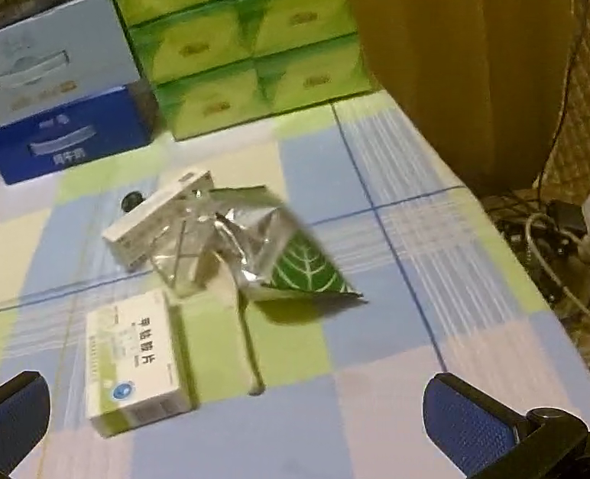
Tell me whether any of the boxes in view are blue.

Yes, there are blue boxes at the upper left.

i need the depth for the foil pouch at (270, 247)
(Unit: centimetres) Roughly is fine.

46 cm.

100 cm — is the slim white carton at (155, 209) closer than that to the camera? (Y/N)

Y.

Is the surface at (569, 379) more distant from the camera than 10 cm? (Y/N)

Y.

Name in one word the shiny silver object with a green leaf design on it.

Pouch

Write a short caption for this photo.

Small cartons and a shiny packet lie on a checked cloth in front of stacked green and blue boxes.

